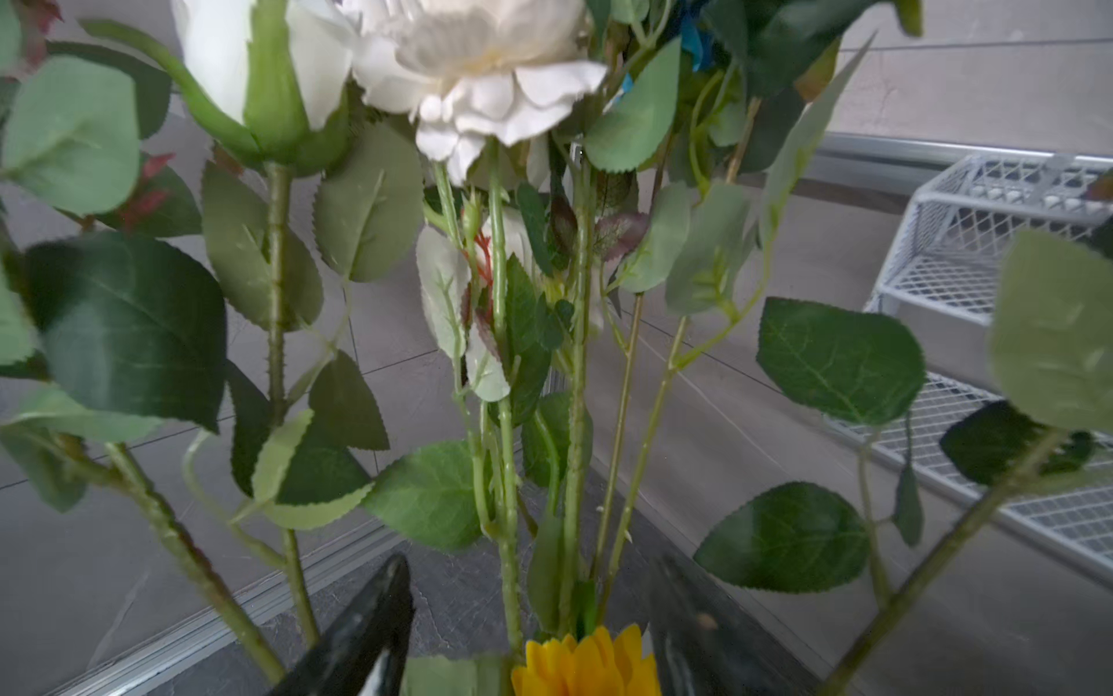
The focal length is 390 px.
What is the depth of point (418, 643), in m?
0.380
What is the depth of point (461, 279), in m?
0.125
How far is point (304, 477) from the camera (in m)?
0.101
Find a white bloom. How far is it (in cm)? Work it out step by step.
Position in the image: (475, 66)
Edges: (364, 92), (592, 92)
Span in pixels = 592 - 364 = 228 px
Real span ≈ 6.5 cm
Depth = focal length × real span / span in pixels = 390 × 6.5 / 228 = 11.1 cm
